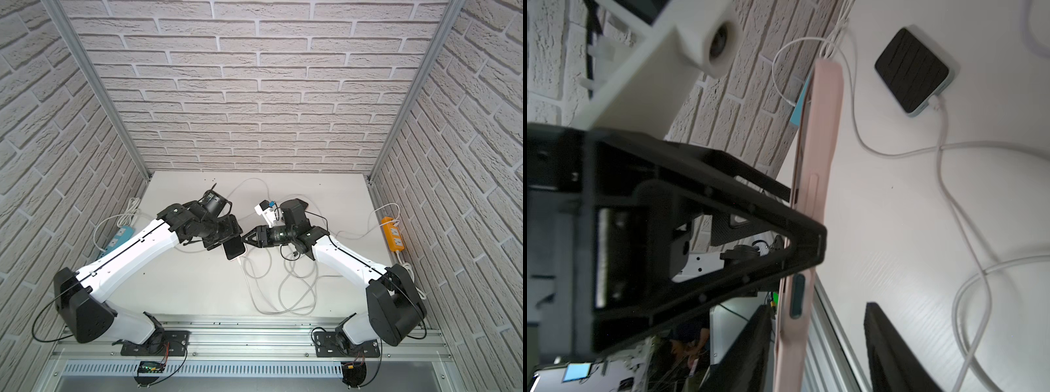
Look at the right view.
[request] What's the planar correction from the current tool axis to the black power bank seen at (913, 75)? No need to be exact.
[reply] right by 0.14 metres, then up by 0.09 metres
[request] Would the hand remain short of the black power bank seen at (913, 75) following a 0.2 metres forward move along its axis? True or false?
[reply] true
